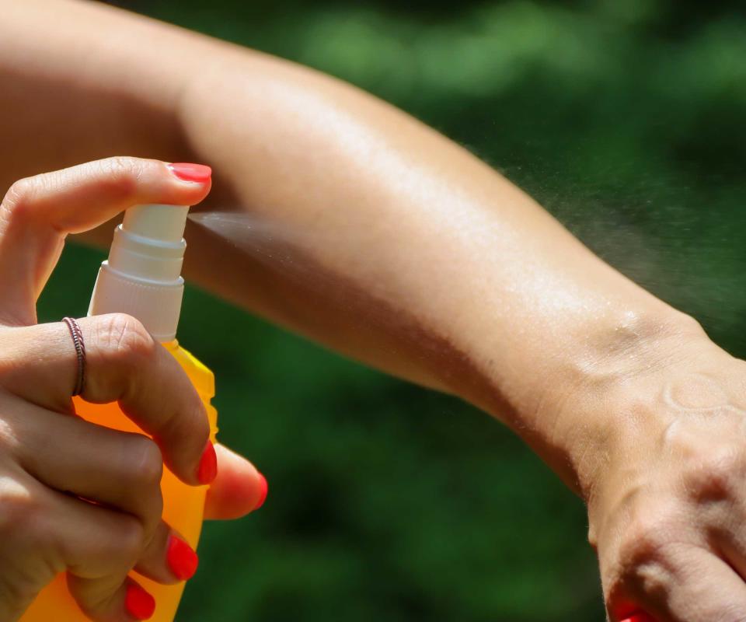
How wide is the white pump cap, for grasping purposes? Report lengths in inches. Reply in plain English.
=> The physical width of the white pump cap comes out to 0.8 inches.
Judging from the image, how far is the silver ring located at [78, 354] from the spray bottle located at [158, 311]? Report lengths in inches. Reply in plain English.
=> Measured in 3D, the distance from the silver ring located at [78, 354] to the spray bottle located at [158, 311] is 1.2 inches.
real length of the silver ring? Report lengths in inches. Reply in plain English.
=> The longest side of the silver ring is approximately 0.7 inches.
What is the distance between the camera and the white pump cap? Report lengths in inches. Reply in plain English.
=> The white pump cap appears at a camera distance of 15.3 inches.
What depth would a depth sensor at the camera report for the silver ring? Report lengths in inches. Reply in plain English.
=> The depth of the silver ring is 14.4 inches.
